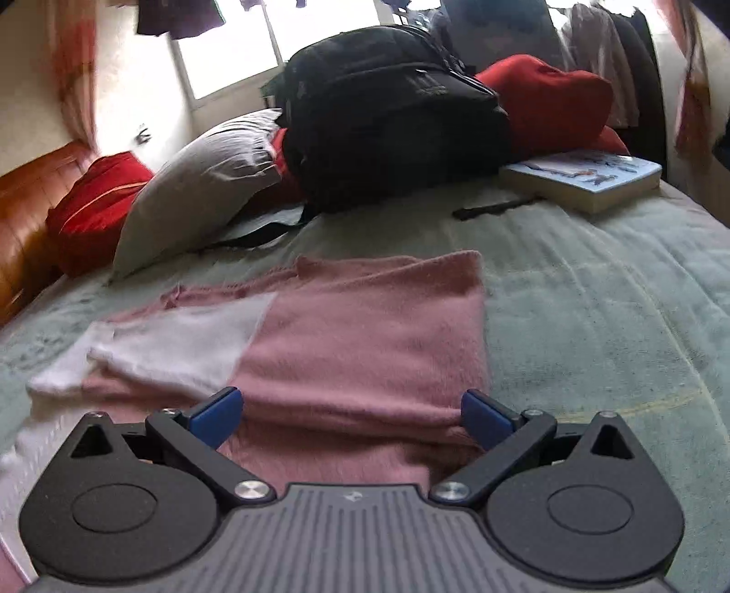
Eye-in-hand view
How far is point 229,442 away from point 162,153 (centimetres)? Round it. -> Straight line: 240 cm.
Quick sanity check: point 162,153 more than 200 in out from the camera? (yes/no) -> no
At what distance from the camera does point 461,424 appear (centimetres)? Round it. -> Somewhere near 14 cm.
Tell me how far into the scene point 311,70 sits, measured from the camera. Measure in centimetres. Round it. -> Roughly 45 cm.
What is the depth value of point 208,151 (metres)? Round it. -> 0.62 m.
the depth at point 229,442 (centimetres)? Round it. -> 18 cm, roughly.
